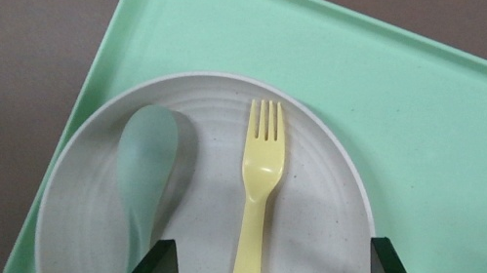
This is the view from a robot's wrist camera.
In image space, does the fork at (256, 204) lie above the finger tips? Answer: yes
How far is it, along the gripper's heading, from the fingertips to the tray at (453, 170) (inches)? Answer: 2.3 in
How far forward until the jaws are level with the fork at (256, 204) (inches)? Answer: 1.8 in
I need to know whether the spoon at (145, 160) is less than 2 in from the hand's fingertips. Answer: no
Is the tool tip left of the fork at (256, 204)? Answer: no
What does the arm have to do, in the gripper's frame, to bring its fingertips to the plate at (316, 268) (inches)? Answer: right by 0.8 in / down by 1.5 in / forward by 2.0 in
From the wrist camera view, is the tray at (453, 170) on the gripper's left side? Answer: no
